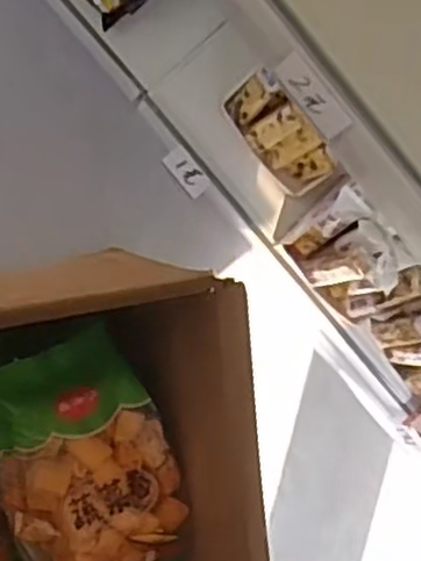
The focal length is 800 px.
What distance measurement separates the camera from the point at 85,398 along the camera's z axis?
43.5 centimetres

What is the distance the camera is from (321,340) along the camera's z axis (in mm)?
1283

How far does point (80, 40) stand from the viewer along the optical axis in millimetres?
1122

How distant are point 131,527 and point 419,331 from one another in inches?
26.81

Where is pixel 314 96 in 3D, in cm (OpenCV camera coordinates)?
(8.0, -14.2, 64.5)

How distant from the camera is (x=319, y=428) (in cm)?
131.4

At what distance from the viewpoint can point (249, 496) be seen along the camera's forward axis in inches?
16.95

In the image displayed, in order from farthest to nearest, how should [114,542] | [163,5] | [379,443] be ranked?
[379,443]
[163,5]
[114,542]

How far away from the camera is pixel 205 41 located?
3.517 feet

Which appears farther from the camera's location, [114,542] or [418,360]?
[418,360]

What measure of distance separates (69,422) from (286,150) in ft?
2.358

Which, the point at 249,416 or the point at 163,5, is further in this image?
the point at 163,5

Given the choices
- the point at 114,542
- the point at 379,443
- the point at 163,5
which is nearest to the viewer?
the point at 114,542

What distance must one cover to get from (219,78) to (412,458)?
0.695 m

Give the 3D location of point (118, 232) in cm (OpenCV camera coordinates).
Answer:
(-13.8, -7.0, 118.2)

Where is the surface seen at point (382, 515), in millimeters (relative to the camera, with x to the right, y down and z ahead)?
(286, 395, 1340)

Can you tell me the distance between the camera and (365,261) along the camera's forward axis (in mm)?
977

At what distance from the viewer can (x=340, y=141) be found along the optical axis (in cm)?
66.6

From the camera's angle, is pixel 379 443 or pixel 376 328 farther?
pixel 379 443

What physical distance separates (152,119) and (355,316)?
15.41 inches

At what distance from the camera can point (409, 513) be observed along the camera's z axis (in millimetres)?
1345

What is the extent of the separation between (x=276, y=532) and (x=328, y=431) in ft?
0.636

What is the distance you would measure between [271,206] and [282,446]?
41.8cm
